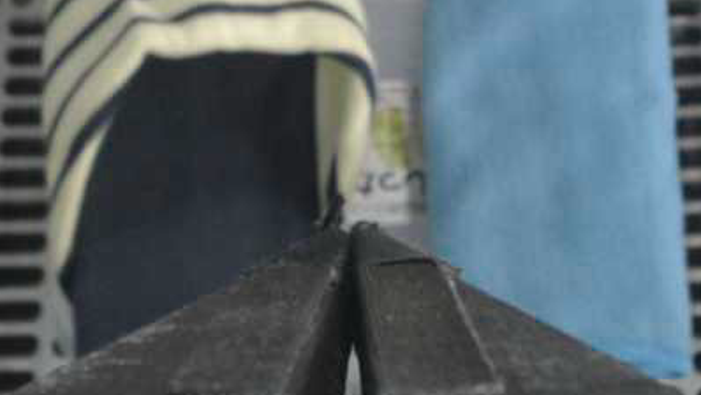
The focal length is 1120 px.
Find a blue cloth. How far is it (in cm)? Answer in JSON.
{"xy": [548, 99], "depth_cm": 35.5}
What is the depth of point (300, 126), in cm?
36.1
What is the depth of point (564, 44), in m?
0.358
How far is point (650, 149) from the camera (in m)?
0.344
